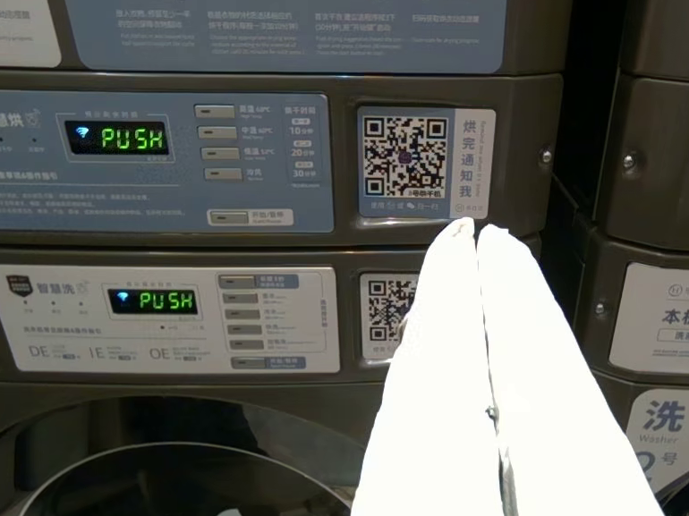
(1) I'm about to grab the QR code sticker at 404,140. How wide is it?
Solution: 6.2 centimeters
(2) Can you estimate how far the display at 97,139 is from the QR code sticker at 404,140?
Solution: 21.8 centimeters
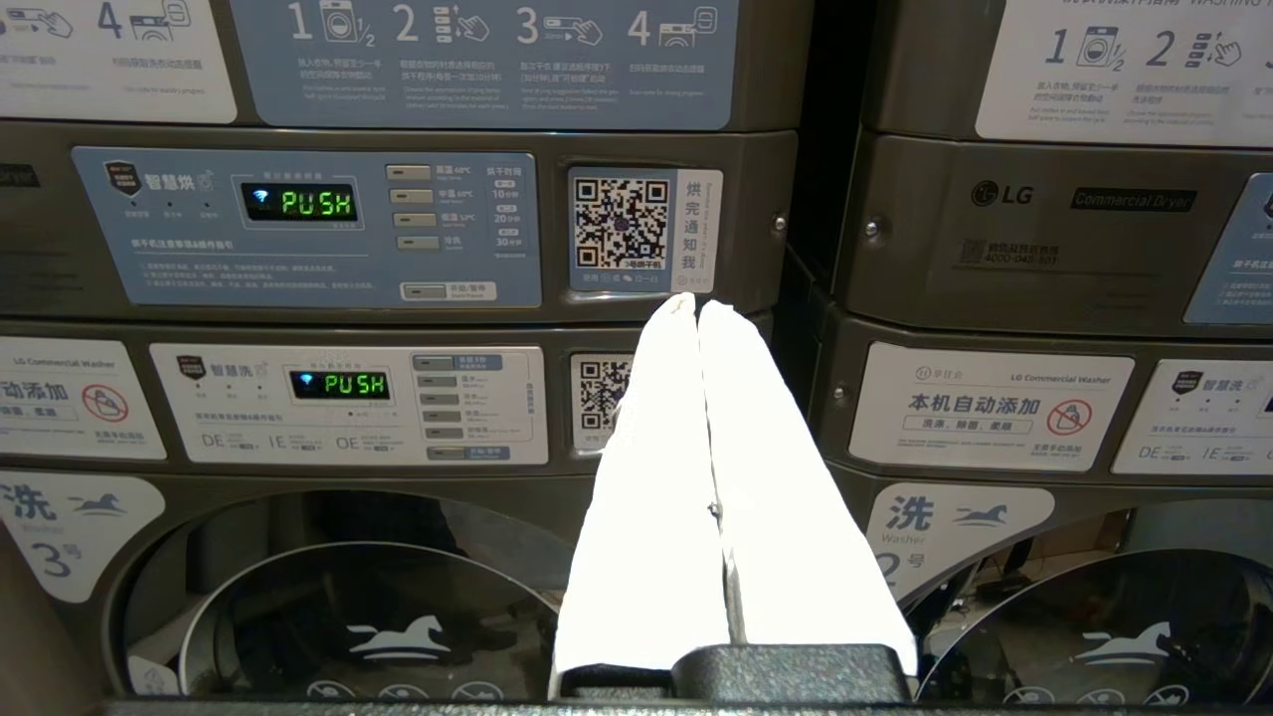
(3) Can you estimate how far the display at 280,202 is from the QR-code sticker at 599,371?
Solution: 23.7 centimeters
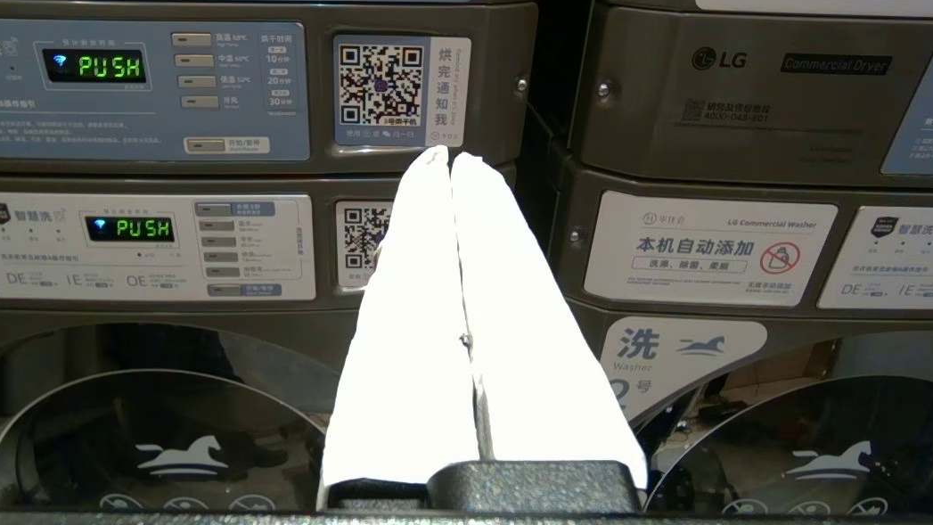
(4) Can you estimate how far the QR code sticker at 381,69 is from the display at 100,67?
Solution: 20.1 centimeters
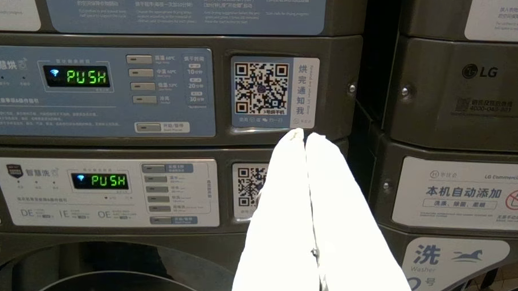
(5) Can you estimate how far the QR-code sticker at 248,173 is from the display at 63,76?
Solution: 23.9 centimeters
